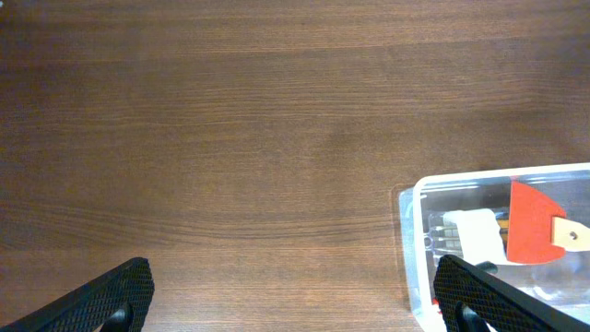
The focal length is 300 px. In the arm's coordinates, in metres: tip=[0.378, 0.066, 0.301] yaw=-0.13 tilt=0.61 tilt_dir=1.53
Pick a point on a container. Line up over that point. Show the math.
Container: at (554, 281)
Where the gripper would land: (309, 227)
Gap right in the picture ~ 0.310 m
Gap up in the picture ~ -0.065 m
Picture right, in the arm's axes = (cos(yaw), sin(yaw)) = (cos(-0.13), sin(-0.13)) = (0.992, -0.130)
Picture up, in the arm's axes = (-sin(yaw), cos(yaw)) = (0.130, 0.992)
Move = gap right * picture right + gap up * picture up = 0.310 * (0.992, -0.130) + (-0.065) * (0.130, 0.992) = (0.299, -0.105) m
Goal = tip + move = (0.378, 0.066) + (0.299, -0.105) = (0.677, -0.039) m
Distance to move = sqrt(0.299**2 + (-0.105)**2) = 0.317 m
Lined up to begin with (within 0.02 m)? 0.317 >= 0.02, so no
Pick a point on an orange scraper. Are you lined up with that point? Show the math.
Orange scraper: at (544, 234)
Where the gripper would land: (309, 227)
Gap right in the picture ~ 0.280 m
Gap up in the picture ~ -0.005 m
Picture right, in the arm's axes = (cos(yaw), sin(yaw)) = (cos(-0.13), sin(-0.13)) = (0.992, -0.130)
Picture up, in the arm's axes = (-sin(yaw), cos(yaw)) = (0.130, 0.992)
Move = gap right * picture right + gap up * picture up = 0.280 * (0.992, -0.130) + (-0.005) * (0.130, 0.992) = (0.277, -0.041) m
Goal = tip + move = (0.378, 0.066) + (0.277, -0.041) = (0.655, 0.025) m
Distance to move = sqrt(0.277**2 + (-0.041)**2) = 0.280 m
Lined up (within 0.02 m)? 0.280 >= 0.02, so no
